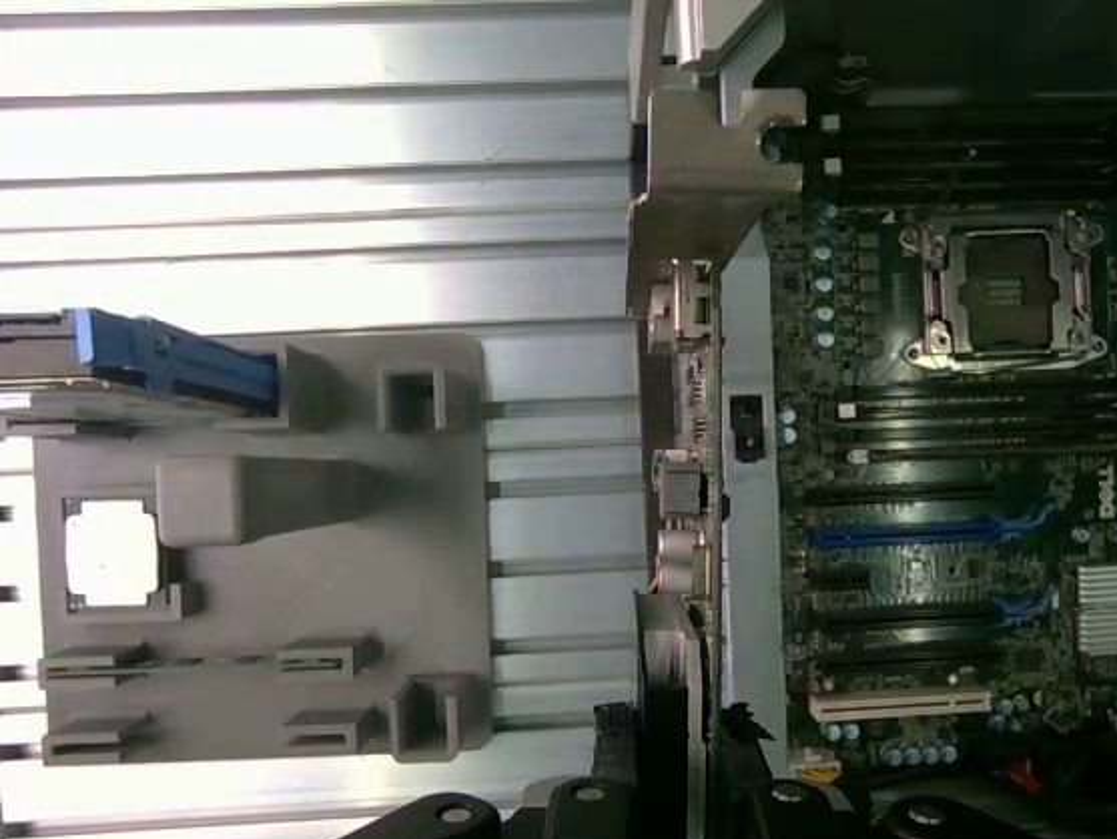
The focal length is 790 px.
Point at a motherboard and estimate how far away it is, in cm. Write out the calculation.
Location: (1027, 310)
Endpoints: (1023, 113), (1023, 751)
Span in the image = 751 - 113 = 638 px
True span: about 31.0 cm
Distance = focal length * true span / span in the image = 790 * 31.0 / 638 = 38.4 cm
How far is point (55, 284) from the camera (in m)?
0.391
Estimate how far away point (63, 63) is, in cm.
38.9
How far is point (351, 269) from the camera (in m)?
0.393
